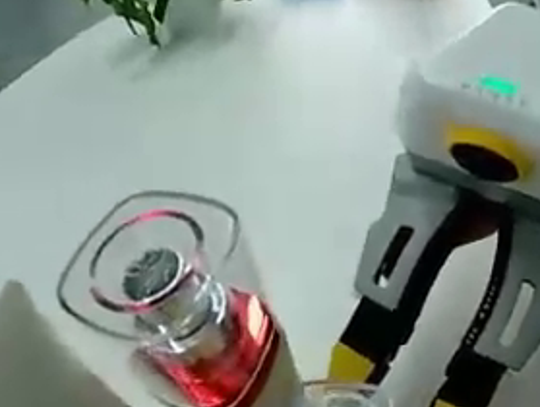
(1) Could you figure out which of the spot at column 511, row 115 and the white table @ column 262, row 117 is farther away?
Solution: the white table @ column 262, row 117
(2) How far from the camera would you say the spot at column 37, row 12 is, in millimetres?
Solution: about 2416mm
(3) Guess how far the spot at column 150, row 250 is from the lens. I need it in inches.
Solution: about 3.4in
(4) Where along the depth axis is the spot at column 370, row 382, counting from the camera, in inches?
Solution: about 6.0in
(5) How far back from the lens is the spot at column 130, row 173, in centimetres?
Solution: about 42.6cm
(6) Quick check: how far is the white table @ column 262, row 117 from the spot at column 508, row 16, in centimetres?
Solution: about 36.8cm
